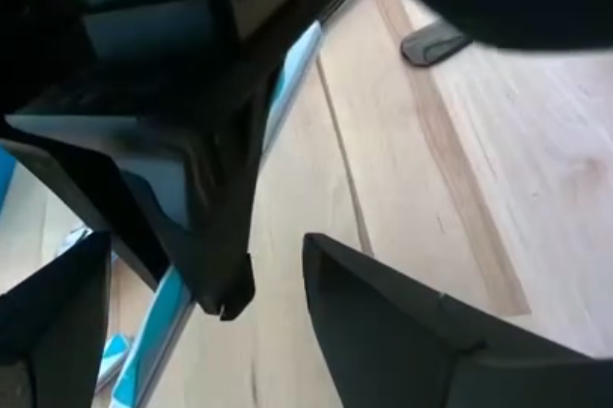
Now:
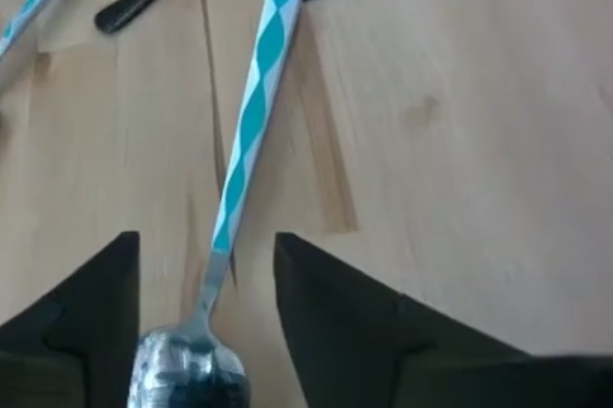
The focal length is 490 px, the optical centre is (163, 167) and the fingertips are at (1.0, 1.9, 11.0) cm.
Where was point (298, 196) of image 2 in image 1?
[457, 279]
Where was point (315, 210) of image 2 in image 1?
[477, 292]
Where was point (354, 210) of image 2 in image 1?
[523, 293]
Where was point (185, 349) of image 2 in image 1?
out of view
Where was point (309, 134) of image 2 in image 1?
[460, 219]
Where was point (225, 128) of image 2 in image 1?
[366, 212]
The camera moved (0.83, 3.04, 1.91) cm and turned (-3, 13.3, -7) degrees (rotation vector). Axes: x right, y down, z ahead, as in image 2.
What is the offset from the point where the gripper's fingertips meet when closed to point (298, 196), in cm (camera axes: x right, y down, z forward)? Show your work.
In image 1: (457, 279)
Lens distortion: small
With the camera's turn undone = (457, 279) rotated by (3, -13.3, 7) degrees = (305, 267)
Shift in y = 267 - 196 = 71 px
Pixels from centre = 267 - 167 = 100 px
Depth = (focal length * move down - pixels from centre * move ahead) / shift = (490 * 3.04 - 100 * 1.91) / 71 = (1489.6 - 191) / 71 = 1298.6 / 71 = 18.3 cm
Right of the camera = (x - centre x) * depth / focal length = (298 - 163) * 18.3 / 490 = 5.0 cm
Down from the camera = (y - centre y) * depth / focal length = (196 - 167) * 18.3 / 490 = 1.1 cm
From the fingertips = (right, down, depth) - fingertips = (5.0, 1.1, 18.3) - (1.0, 1.9, 11.0) = (4.0, -0.8, 7.3) cm
Would the fingertips close on that exact spot? no
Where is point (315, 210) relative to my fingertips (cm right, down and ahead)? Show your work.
In image 1: (477, 292)
Lens distortion: small
With the camera's turn undone = (477, 292) rotated by (3, -13.3, 7) degrees = (319, 280)
Shift in y = 280 - 210 = 70 px
Pixels from centre = 280 - 167 = 113 px
Depth = (focal length * move down - pixels from centre * move ahead) / shift = (490 * 3.04 - 113 * 1.91) / 70 = (1489.6 - 215.83) / 70 = 1273.77 / 70 = 18.2 cm
Right of the camera = (x - centre x) * depth / focal length = (315 - 163) * 18.2 / 490 = 5.6 cm
Down from the camera = (y - centre y) * depth / focal length = (210 - 167) * 18.2 / 490 = 1.6 cm
From the fingertips = (right, down, depth) - fingertips = (5.6, 1.6, 18.2) - (1.0, 1.9, 11.0) = (4.6, -0.3, 7.2) cm
Would the fingertips close on that exact spot? no
